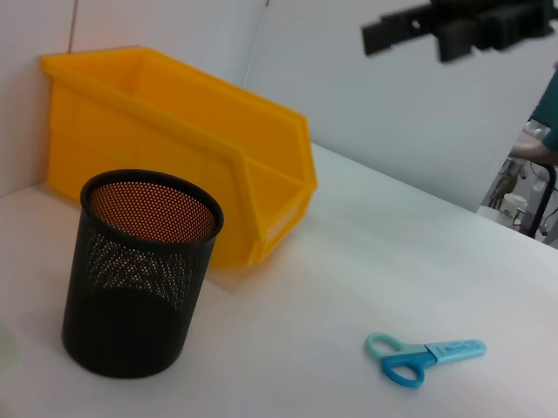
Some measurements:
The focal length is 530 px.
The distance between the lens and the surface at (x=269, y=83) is 836 millimetres.
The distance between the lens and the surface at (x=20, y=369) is 309 millimetres.
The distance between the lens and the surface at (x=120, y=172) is 332 millimetres.
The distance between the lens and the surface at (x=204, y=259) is 310 millimetres.
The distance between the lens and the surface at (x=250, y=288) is 445 millimetres.
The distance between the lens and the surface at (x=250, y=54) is 822 millimetres.
